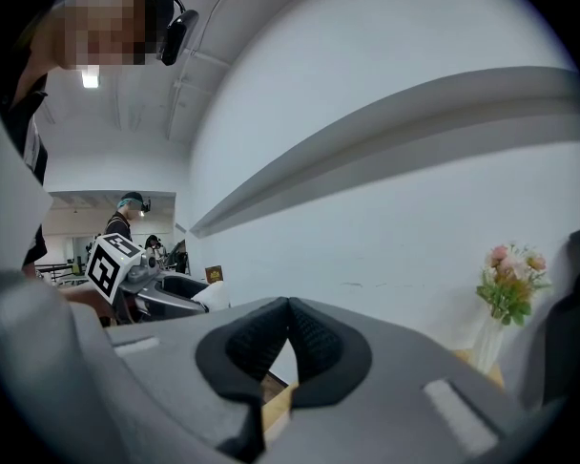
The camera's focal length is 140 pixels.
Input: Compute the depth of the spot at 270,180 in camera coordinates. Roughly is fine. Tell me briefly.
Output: The depth of the spot at 270,180 is 0.76m.
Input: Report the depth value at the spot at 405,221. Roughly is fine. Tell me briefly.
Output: From the lens, the spot at 405,221 is about 0.39m away.
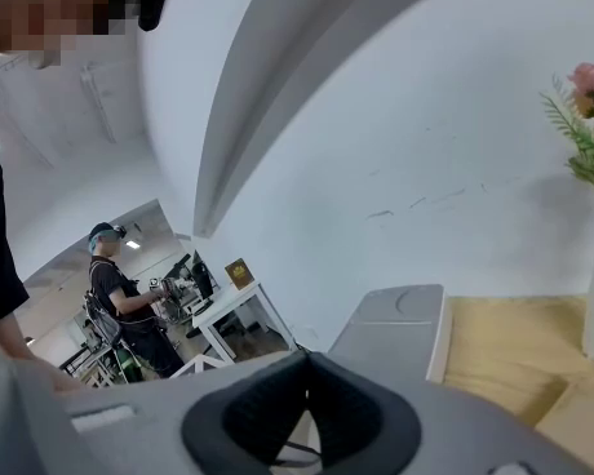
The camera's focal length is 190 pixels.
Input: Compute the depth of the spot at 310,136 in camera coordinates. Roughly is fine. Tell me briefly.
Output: The depth of the spot at 310,136 is 0.54m.
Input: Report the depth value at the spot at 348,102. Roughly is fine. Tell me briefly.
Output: From the lens, the spot at 348,102 is about 0.41m away.
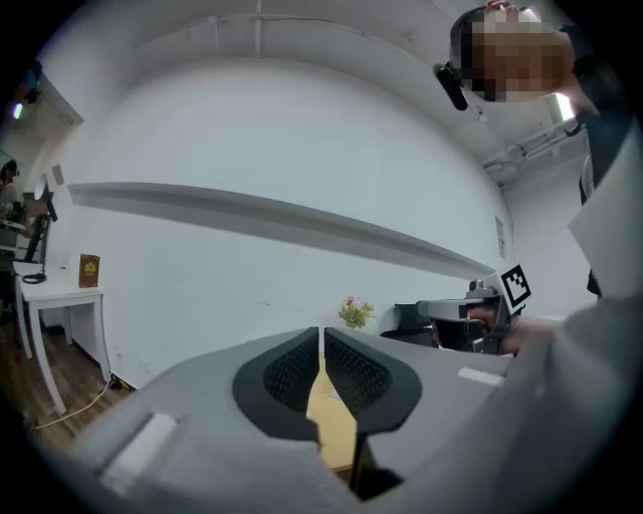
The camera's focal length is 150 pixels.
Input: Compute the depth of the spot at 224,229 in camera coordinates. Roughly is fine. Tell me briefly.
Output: The depth of the spot at 224,229 is 0.78m.
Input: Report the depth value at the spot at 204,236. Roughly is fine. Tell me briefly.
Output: From the lens, the spot at 204,236 is about 0.74m away.
